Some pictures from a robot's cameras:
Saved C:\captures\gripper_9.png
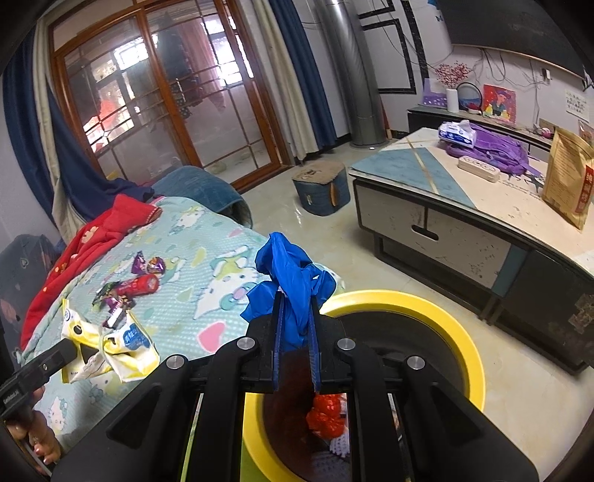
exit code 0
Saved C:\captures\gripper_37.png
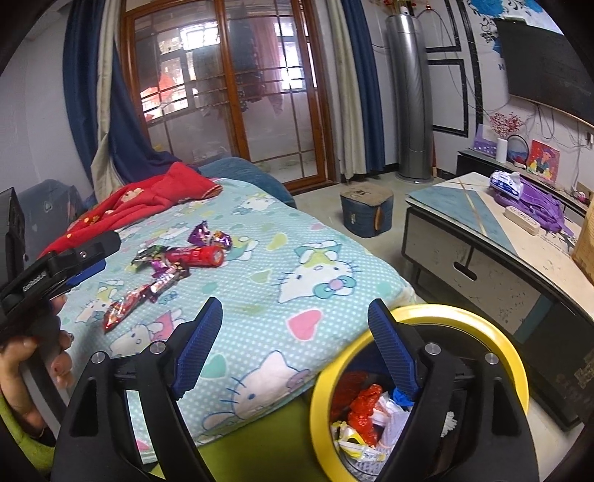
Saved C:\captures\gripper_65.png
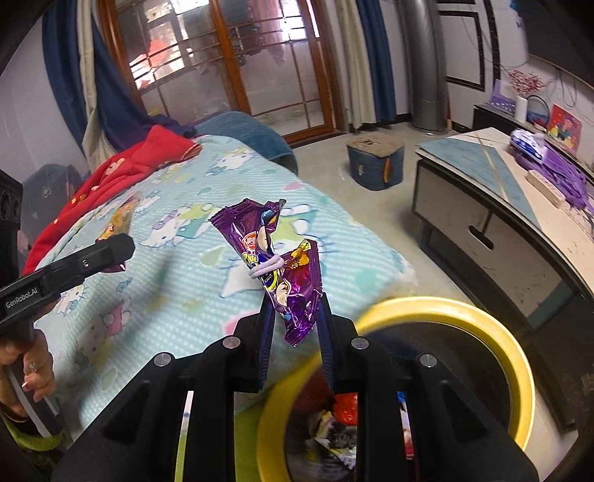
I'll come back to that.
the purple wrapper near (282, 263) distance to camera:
0.11 m
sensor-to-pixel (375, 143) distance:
1.09 m
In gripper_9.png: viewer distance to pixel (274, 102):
1.79 m
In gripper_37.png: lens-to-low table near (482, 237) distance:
0.50 m
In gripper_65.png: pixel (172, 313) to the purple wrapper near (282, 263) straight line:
0.13 m
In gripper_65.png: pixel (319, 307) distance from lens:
0.11 m
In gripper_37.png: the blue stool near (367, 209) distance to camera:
1.22 m
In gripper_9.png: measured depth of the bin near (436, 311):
0.22 m
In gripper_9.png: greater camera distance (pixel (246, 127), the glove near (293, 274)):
pixel (246, 127)
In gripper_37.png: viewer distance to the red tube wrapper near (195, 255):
0.31 m
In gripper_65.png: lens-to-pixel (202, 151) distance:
0.50 m
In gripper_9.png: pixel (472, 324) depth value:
0.59 m
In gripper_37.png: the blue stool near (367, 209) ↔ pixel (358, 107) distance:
1.12 m
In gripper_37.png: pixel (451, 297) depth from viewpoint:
0.75 m
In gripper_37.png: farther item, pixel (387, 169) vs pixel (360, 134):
pixel (387, 169)
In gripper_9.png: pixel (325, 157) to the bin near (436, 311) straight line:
2.07 m
